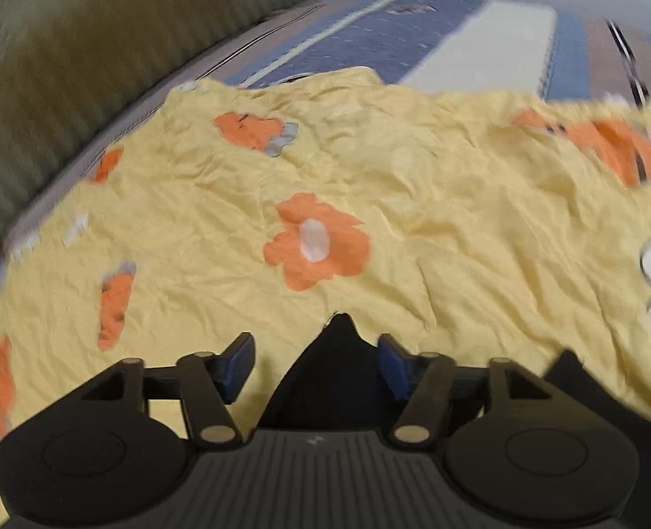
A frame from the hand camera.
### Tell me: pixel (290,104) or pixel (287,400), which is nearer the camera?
pixel (287,400)

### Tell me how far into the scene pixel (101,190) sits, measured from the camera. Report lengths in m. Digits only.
0.417

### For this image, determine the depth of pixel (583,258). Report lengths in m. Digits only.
0.160

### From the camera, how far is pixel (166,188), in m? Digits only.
0.339

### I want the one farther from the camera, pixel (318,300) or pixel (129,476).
pixel (318,300)

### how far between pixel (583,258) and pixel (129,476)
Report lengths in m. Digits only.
0.230

